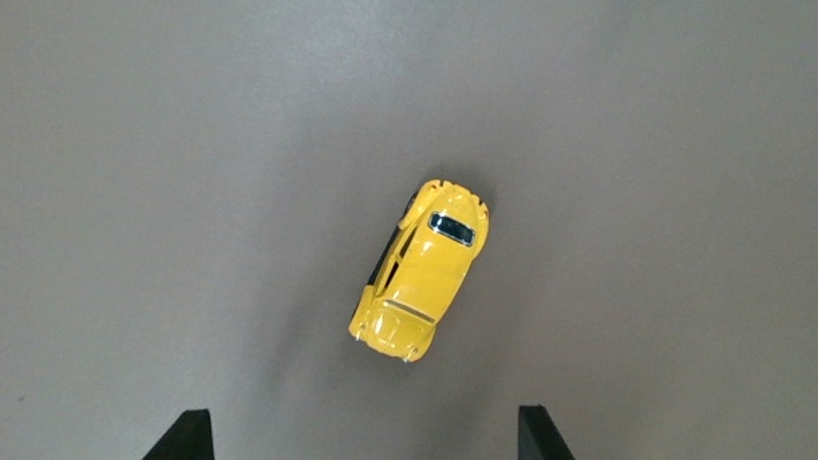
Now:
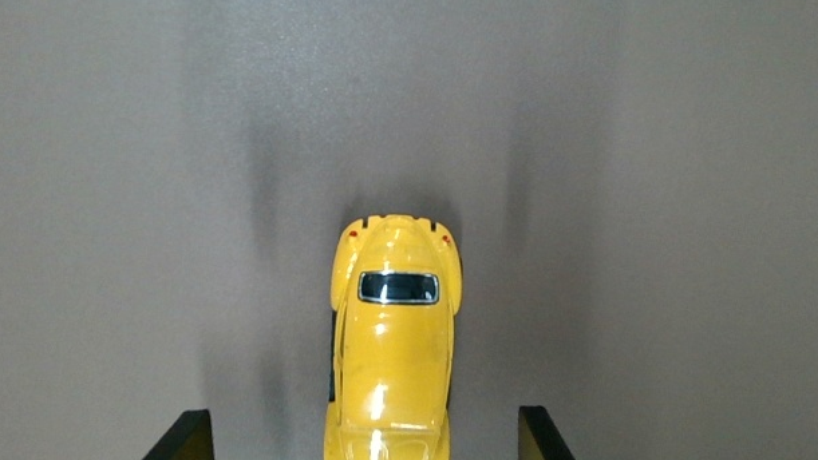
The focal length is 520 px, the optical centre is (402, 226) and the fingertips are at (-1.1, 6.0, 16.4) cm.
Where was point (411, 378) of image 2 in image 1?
[435, 283]
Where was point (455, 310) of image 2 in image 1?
[474, 256]
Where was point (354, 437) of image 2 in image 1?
[382, 308]
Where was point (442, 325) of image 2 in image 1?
[466, 260]
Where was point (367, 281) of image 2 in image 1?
[435, 217]
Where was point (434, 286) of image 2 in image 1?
[471, 236]
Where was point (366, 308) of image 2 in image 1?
[427, 232]
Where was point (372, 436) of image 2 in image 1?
[394, 311]
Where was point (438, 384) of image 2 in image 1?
[448, 293]
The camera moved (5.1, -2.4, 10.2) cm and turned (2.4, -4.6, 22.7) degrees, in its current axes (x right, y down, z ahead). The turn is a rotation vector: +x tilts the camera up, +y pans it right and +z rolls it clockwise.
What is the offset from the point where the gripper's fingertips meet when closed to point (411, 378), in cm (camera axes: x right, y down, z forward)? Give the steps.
In image 1: (435, 283)
Lens distortion: small
With the camera's turn undone = (435, 283) rotated by (-2.4, 4.6, -22.7) degrees = (501, 280)
Disparity in y = 280 - 378 = -98 px
Pixels from centre = 280 - 226 = 54 px
Depth = (focal length * move down - pixels from centre * move ahead) / disparity = (520 * (-2.4) - 54 * 10.2) / (-98) = (-1248 - 550.8) / (-98) = -1798.8 / (-98) = 18.4 cm
Right of the camera = (x - centre x) * depth / focal length = (411 - 402) * 18.4 / 520 = 0.3 cm
Down from the camera = (y - centre y) * depth / focal length = (378 - 226) * 18.4 / 520 = 5.4 cm
Offset = (right, down, depth) - fingertips = (0.3, 5.4, 18.4) - (-1.1, 6.0, 16.4) = (1.4, -0.6, 2.0) cm
Between the fingers? no
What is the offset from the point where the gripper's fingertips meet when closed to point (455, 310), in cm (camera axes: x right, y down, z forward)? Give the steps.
In image 1: (474, 256)
Lens distortion: small
With the camera's turn undone = (474, 256) rotated by (-2.4, 4.6, -22.7) degrees = (527, 239)
Disparity in x = 527 - 455 = 72 px
Pixels from centre = 527 - 402 = 125 px
Depth = (focal length * move right - pixels from centre * move ahead) / disparity = (520 * 5.1 - 125 * 10.2) / 72 = (2652 - 1275) / 72 = 1377 / 72 = 19.1 cm
Right of the camera = (x - centre x) * depth / focal length = (455 - 402) * 19.1 / 520 = 1.9 cm
Down from the camera = (y - centre y) * depth / focal length = (310 - 226) * 19.1 / 520 = 3.1 cm
Offset = (right, down, depth) - fingertips = (1.9, 3.1, 19.1) - (-1.1, 6.0, 16.4) = (3.0, -2.9, 2.7) cm
Between the fingers? no
